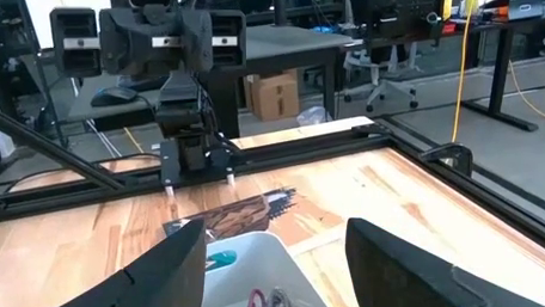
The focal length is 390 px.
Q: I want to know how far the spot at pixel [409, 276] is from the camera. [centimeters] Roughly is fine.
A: About 7 cm.
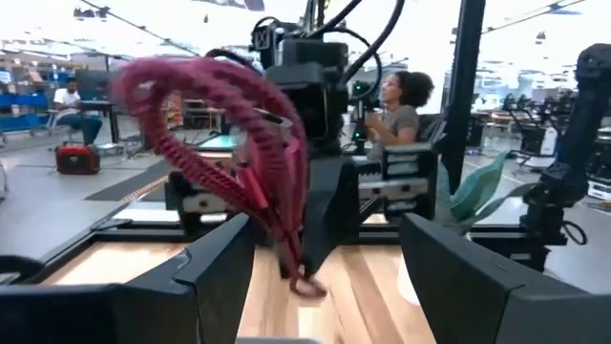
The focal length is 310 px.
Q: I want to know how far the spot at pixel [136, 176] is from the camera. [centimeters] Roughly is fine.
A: About 401 cm.
